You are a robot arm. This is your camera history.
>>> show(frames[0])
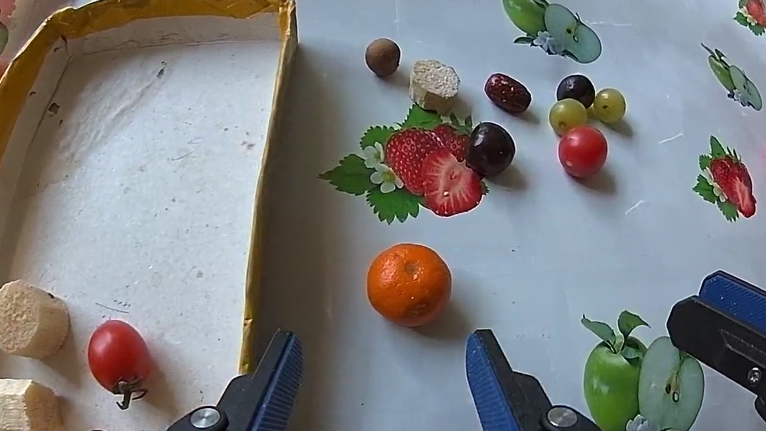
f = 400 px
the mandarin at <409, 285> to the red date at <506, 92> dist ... 0.139 metres
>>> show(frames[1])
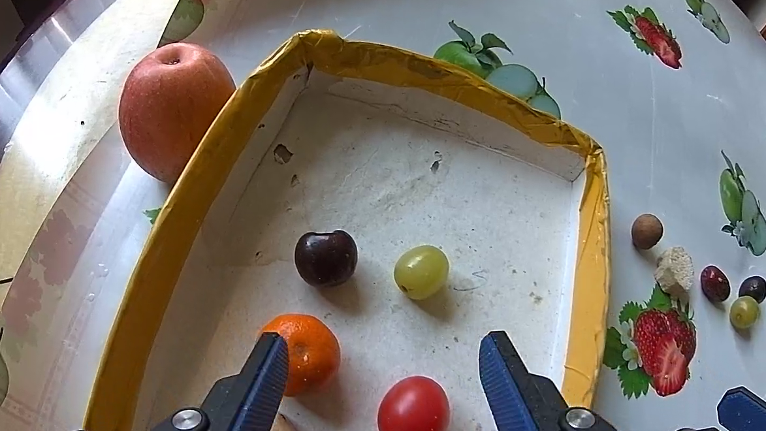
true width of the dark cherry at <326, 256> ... 0.028 metres
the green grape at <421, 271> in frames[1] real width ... 0.026 metres
